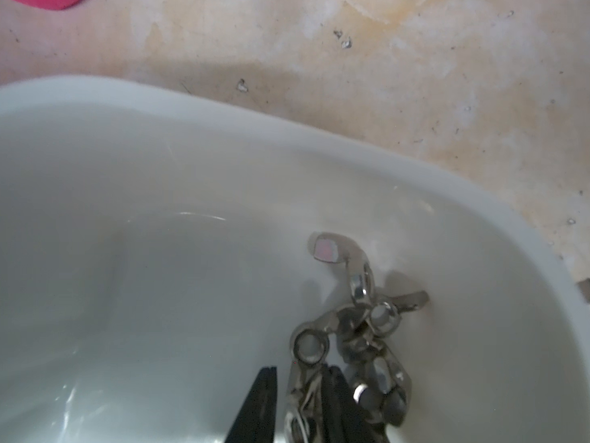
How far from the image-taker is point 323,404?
0.08 m

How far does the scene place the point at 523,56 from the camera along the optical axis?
0.13 metres

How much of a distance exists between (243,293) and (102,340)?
0.195 ft

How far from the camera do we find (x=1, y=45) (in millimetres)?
130

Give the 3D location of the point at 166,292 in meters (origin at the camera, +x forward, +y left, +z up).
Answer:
(0.116, 0.054, -0.028)

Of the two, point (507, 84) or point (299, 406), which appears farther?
point (507, 84)

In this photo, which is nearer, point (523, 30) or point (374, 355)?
point (374, 355)

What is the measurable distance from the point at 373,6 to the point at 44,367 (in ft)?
0.66

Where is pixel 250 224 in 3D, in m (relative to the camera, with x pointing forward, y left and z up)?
(0.119, 0.020, -0.001)

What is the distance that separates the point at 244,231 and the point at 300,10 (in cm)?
10.4

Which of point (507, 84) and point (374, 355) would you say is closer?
point (374, 355)

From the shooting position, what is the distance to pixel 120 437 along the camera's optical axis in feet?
0.36

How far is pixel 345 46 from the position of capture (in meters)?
0.13

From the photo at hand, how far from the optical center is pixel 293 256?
11.8 centimetres

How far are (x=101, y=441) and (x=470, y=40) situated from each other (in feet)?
0.77

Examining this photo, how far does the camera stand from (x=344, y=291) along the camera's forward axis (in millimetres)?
117

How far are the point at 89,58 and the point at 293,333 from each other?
0.487 ft

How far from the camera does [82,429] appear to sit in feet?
0.36

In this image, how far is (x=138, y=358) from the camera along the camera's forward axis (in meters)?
0.11

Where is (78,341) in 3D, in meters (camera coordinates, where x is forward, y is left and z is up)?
(0.111, 0.087, -0.045)

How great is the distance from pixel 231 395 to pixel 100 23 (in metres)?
0.17
